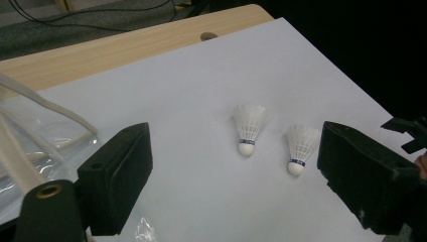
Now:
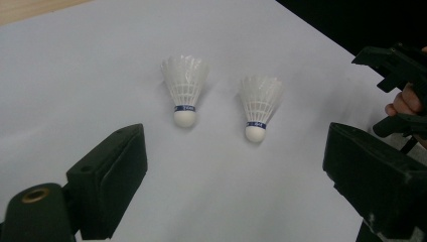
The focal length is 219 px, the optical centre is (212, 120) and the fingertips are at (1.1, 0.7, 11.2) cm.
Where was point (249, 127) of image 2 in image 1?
[292, 162]
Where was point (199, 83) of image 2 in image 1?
[260, 124]
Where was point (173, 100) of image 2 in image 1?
[239, 133]
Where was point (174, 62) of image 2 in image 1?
[246, 108]
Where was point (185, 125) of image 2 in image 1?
[245, 154]
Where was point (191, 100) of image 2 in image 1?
[253, 136]
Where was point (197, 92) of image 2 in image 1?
[258, 131]
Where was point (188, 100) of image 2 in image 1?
[251, 136]
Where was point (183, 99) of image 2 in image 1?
[248, 135]
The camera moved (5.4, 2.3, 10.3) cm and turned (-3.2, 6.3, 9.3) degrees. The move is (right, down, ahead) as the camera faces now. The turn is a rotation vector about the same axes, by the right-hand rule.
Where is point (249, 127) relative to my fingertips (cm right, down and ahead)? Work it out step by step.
Same point in image 1: (292, 162)
Lens distortion: small
Corrected for the turn = (292, 162) rotated by (3.2, -6.3, -9.3) degrees = (270, 137)
Parallax in x = 270 - 249 = 21 px
Pixels from centre = 270 - 212 = 58 px
Depth = (focal length * move right - pixels from centre * move ahead) / parallax = (219 * 5.4 - 58 * 10.3) / 21 = (1182.6 - 597.4) / 21 = 585.2 / 21 = 27.9 cm
Right of the camera = (x - centre x) * depth / focal length = (249 - 212) * 27.9 / 219 = 4.7 cm
Down from the camera = (y - centre y) * depth / focal length = (127 - 120) * 27.9 / 219 = 0.9 cm
From the fingertips = (right, down, depth) - fingertips = (4.7, 0.9, 27.9) - (1.1, 0.7, 11.2) = (3.6, 0.2, 16.7) cm
If I closed now, would that point be between the fingertips? no
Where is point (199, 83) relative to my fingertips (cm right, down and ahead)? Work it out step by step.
Same point in image 1: (260, 124)
Lens distortion: small
Corrected for the turn = (260, 124) rotated by (3.2, -6.3, -9.3) degrees = (234, 106)
Parallax in x = 234 - 199 = 35 px
Pixels from centre = 234 - 212 = 22 px
Depth = (focal length * move right - pixels from centre * move ahead) / parallax = (219 * 5.4 - 22 * 10.3) / 35 = (1182.6 - 226.6) / 35 = 956 / 35 = 27.3 cm
Right of the camera = (x - centre x) * depth / focal length = (199 - 212) * 27.3 / 219 = -1.6 cm
Down from the camera = (y - centre y) * depth / focal length = (83 - 120) * 27.3 / 219 = -4.6 cm
From the fingertips = (right, down, depth) - fingertips = (-1.6, -4.6, 27.3) - (1.1, 0.7, 11.2) = (-2.7, -5.3, 16.1) cm
If I closed now, would that point be between the fingertips? no
